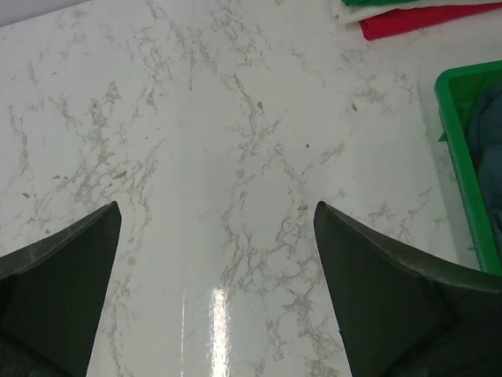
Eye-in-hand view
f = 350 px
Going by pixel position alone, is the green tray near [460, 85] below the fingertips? No.
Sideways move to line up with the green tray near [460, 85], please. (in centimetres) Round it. From here, 27 centimetres right.
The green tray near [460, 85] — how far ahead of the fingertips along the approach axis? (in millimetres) 228 millimetres.
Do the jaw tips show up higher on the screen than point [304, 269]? Yes.
